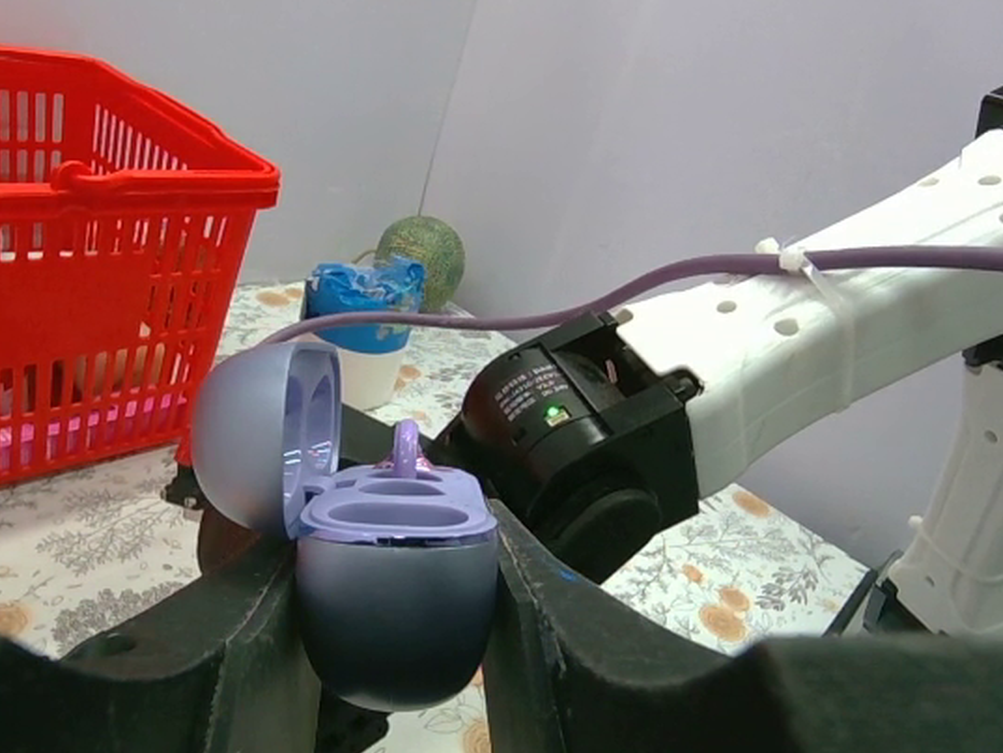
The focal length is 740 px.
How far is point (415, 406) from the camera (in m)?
0.771
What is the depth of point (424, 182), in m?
1.066
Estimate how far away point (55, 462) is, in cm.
54.0
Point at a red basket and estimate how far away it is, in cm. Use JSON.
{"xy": [27, 305], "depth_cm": 44.4}
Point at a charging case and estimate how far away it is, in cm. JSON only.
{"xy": [396, 537], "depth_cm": 8.9}
